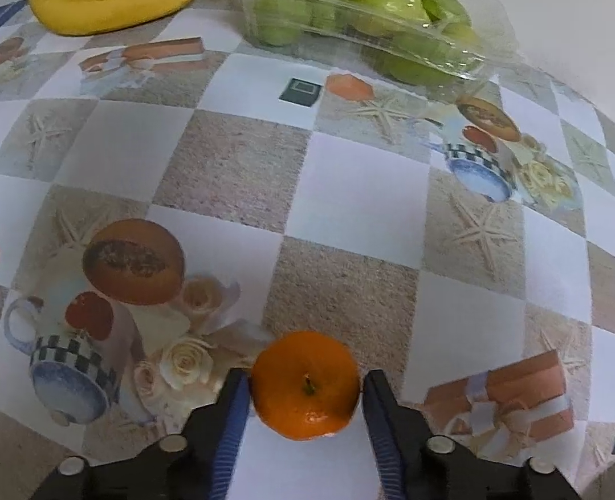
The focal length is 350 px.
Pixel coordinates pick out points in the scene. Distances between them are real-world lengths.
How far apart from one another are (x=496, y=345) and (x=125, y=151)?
0.717 ft

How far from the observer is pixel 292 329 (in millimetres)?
146

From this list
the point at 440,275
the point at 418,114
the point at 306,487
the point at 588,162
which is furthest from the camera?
the point at 588,162

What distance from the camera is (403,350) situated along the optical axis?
148mm

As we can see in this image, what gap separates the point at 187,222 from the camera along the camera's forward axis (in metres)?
0.157

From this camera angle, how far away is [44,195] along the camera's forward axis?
0.152 m

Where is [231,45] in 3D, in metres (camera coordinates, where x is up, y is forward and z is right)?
(0.143, 0.209, -0.052)

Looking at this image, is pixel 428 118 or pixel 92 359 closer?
pixel 92 359

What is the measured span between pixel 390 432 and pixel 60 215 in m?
0.178

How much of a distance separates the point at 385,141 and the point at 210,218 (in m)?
0.104

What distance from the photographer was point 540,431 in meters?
0.139

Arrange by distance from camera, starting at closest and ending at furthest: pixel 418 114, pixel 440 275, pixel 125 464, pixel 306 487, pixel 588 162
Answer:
pixel 125 464, pixel 306 487, pixel 440 275, pixel 418 114, pixel 588 162

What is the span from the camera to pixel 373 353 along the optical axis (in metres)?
0.146

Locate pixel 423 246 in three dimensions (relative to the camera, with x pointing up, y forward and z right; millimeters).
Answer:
(3, 167, 57)

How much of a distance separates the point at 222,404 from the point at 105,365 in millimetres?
74

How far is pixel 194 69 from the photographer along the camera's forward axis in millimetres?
195

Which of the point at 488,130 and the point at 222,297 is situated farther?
the point at 488,130

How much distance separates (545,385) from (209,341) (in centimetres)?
17.6

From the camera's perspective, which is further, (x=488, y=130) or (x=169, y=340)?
(x=488, y=130)

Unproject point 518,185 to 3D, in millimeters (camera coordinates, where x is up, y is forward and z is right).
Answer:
(45, 194, 135)

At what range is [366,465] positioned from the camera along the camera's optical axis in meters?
0.127

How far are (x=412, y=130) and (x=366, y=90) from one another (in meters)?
0.040

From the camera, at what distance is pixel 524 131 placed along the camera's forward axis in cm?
21.8
